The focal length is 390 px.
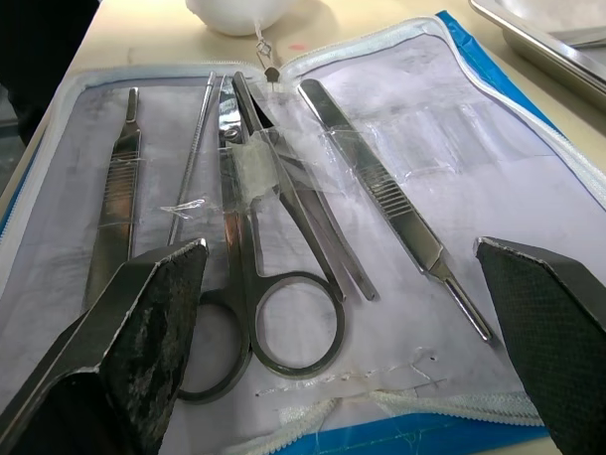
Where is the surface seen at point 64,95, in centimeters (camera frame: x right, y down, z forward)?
(-9.5, -5.3, 15.3)

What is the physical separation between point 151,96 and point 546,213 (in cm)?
15.0

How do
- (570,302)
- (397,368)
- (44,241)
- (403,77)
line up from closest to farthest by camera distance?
1. (570,302)
2. (397,368)
3. (44,241)
4. (403,77)

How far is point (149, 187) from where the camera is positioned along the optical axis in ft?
0.410

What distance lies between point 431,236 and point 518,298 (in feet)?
0.105

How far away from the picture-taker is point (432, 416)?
0.080 m

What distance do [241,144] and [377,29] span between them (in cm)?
11.9

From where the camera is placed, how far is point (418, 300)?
96mm

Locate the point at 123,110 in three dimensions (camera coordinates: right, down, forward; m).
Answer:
(-0.071, -0.046, 0.153)

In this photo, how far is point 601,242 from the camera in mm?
103

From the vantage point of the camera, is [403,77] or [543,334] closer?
[543,334]

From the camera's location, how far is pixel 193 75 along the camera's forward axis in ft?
0.547

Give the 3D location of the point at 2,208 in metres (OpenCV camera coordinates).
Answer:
(-0.090, -0.006, 0.114)

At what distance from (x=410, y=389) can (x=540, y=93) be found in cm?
13.6

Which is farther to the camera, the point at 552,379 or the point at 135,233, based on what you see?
the point at 135,233

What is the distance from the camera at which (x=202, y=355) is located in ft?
0.293

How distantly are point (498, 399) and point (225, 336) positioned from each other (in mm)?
62

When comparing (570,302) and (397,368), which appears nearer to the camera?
(570,302)

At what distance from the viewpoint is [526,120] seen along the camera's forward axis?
0.460 ft

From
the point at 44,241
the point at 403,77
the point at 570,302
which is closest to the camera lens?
the point at 570,302

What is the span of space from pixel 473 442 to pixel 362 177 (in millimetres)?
78

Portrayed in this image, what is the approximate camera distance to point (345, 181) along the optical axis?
0.408 feet

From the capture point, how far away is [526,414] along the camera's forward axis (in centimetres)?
7.8
